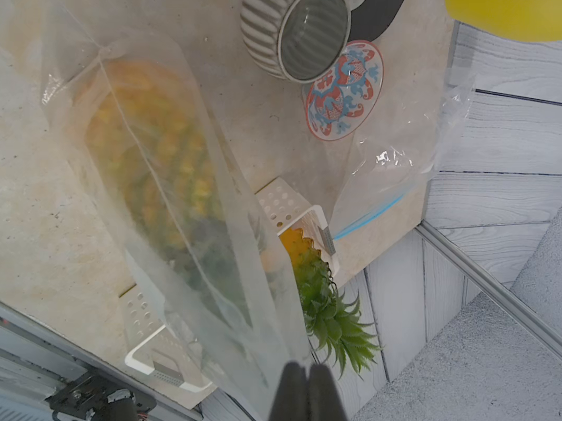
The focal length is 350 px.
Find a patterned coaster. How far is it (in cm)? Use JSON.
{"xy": [344, 88], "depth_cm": 44.6}
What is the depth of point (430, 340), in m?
0.834
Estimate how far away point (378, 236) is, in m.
0.851
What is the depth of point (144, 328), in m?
0.420
